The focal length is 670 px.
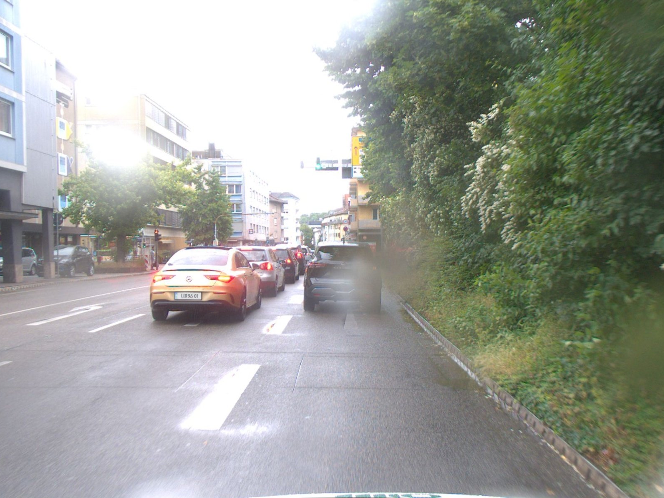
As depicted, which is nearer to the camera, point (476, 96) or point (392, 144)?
point (476, 96)

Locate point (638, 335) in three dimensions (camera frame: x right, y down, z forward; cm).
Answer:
(266, 71, 573)

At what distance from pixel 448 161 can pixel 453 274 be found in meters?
2.05

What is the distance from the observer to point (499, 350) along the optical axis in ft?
25.8

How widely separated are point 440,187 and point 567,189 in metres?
5.99

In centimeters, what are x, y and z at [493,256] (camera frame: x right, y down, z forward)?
(261, 11, 1080)

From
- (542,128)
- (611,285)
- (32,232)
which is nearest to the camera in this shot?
(611,285)

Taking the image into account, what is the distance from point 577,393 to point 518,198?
2.21 metres

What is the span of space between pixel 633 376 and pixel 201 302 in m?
9.11

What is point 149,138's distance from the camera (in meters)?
79.8

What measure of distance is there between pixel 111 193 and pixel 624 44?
42.8 meters

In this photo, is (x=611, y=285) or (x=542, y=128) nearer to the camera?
(x=611, y=285)

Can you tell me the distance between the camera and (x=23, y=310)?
16.4 m

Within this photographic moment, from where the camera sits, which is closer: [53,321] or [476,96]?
[476,96]

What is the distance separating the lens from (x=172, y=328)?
12.5 m

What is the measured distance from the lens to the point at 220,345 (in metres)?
10.4

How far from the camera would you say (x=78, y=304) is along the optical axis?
17.3 m

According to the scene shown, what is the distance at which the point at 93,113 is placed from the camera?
7760 centimetres

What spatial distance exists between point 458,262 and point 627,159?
847 cm

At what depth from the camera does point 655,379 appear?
181 inches

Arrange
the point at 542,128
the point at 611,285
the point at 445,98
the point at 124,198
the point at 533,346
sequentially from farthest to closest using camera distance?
the point at 124,198, the point at 445,98, the point at 533,346, the point at 542,128, the point at 611,285

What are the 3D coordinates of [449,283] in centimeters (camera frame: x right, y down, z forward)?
(207, 58, 1175)

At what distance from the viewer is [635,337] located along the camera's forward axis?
540cm
